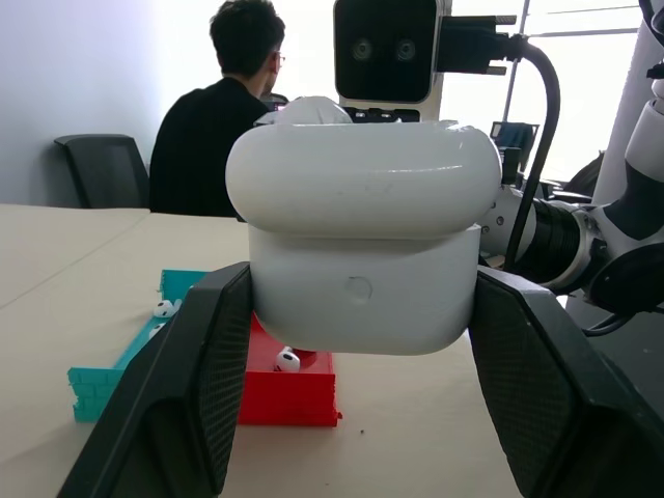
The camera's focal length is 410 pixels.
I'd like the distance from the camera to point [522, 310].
Point [522, 310] appears at a camera distance of 7.3 cm.
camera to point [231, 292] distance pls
Point [231, 292] sits 8.2 cm from the camera.
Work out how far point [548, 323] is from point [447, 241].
The segment joining point [548, 323] and point [447, 241] has a length of 2.5 cm.
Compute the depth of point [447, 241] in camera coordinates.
Judging by eye, point [447, 241] is 8.4 cm from the camera.
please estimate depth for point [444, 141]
Seen from the camera, point [444, 141] lies at a depth of 7.7 cm.
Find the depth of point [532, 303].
The photo places point [532, 303] at a depth of 7.3 cm.
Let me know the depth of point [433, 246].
Point [433, 246] is at a depth of 8.4 cm.
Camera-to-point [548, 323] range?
The camera depth at point [548, 323] is 6.8 cm.
